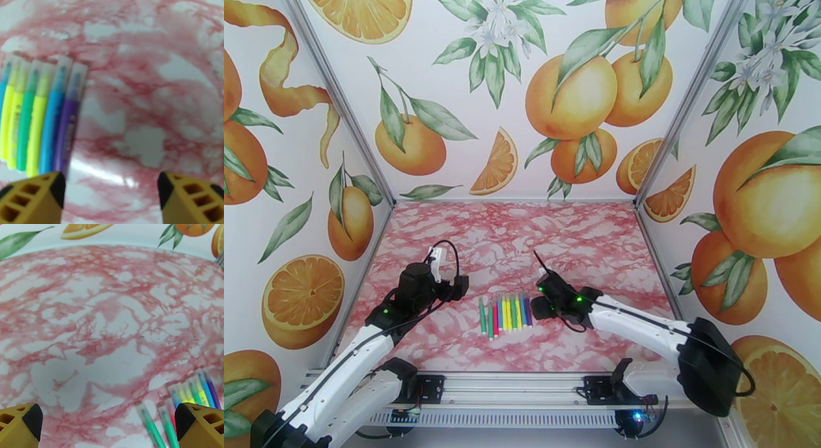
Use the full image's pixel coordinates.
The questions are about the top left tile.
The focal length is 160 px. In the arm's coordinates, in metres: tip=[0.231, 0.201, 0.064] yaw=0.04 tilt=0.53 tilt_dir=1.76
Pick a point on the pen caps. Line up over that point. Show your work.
Pen caps: at (62, 71)
Spot straight below the gripper: (120, 157)
Gap right in the image ≈ -0.059 m
Gap up in the image ≈ 0.087 m
Image right, in the arm's axes = (cos(yaw), sin(yaw)) = (cos(0.04), sin(0.04)) = (0.999, 0.040)
Image up, in the arm's axes = (-sin(yaw), cos(yaw)) = (-0.040, 0.999)
Move = gap right × image right + gap up × image up = -0.059 × (0.999, 0.040) + 0.087 × (-0.040, 0.999) = (-0.062, 0.085) m
New position = tip + move = (0.231, 0.201) + (-0.062, 0.085) = (0.169, 0.286) m
Length of the move = √((-0.062)² + 0.085²) = 0.105 m
Lined up before the move (within 0.02 m)? 0.105 ≥ 0.02, so no
